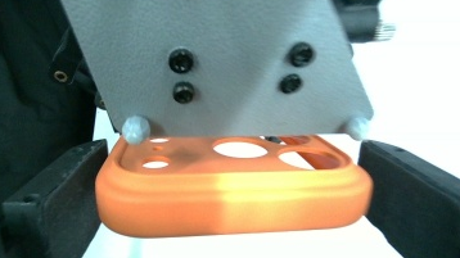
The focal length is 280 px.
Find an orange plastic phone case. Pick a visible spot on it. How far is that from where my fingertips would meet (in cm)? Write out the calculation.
Where the fingertips would meet: at (228, 150), depth ≈ 11.2 cm
Orange plastic phone case: at (215, 194), depth ≈ 6.5 cm
Ahead = object depth - fingertip depth = 6.5 - 11.2 = -4.7 cm
Right of the fingertips ≈ -0.7 cm
Down from the fingertips ≈ 0.7 cm
Straight-line distance = √(ahead² + right² + down²) = √((-4.7)² + (-0.7)² + 0.7²) = 4.8 cm
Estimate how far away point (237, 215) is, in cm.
6.6
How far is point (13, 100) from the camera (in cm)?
25.6
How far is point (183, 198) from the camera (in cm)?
6.5
